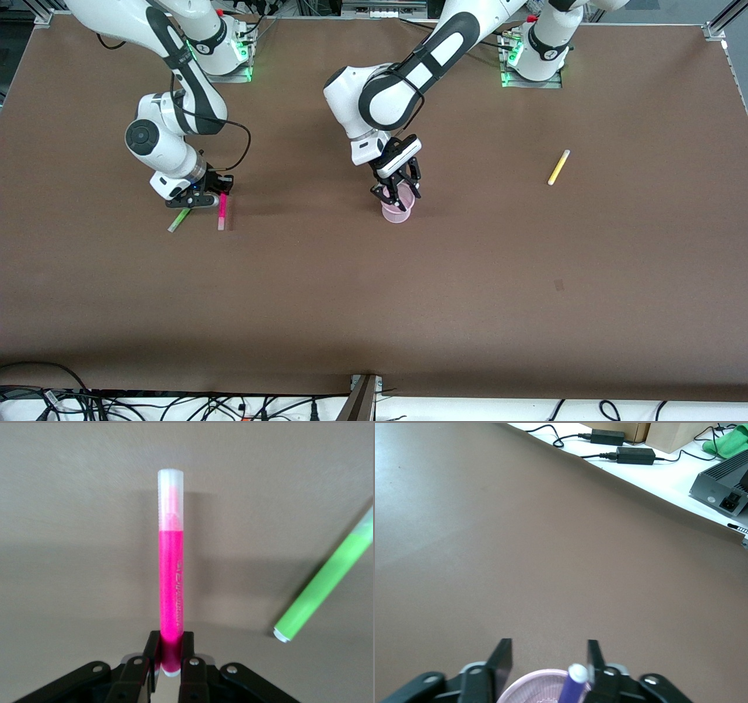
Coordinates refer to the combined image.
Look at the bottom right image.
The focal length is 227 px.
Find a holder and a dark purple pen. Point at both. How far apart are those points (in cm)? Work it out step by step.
Holder: pixel (535, 687), depth: about 24.4 cm
Dark purple pen: pixel (574, 684), depth: about 14.8 cm
Difference in the image plane: about 6.5 cm
Depth difference = 24.4 - 14.8 = 9.6 cm
Straight-line distance = sqrt(difference in the image plane^2 + depth difference^2) = sqrt(6.5^2 + 9.6^2) = 11.6 cm
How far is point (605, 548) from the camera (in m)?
0.407
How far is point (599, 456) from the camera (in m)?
0.641
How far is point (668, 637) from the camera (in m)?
0.301
